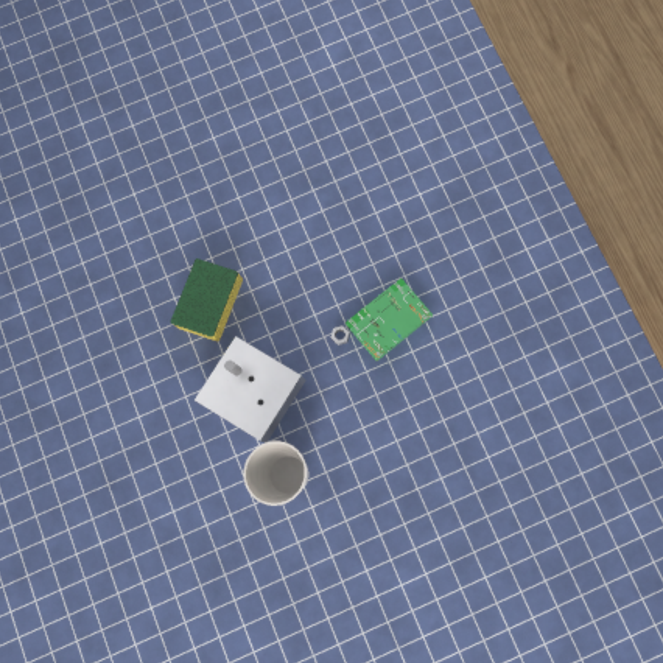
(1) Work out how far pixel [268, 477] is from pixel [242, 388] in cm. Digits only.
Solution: 13.9
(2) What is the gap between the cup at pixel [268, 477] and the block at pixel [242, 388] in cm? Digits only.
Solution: 2.3
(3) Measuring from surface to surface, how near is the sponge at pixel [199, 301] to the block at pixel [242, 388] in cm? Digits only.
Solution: 3.3
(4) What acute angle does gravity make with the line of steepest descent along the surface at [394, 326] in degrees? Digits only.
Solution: 90
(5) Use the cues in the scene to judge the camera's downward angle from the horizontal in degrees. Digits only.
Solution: 76
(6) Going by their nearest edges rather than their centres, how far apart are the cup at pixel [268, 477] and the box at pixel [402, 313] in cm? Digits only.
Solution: 18.5
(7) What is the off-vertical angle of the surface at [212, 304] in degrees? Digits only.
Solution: 90
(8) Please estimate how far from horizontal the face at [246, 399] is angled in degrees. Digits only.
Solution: 0
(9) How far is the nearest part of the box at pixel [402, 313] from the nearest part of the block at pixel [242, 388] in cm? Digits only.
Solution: 10.3
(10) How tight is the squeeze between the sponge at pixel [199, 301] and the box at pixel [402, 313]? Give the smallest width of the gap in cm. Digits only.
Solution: 18.1
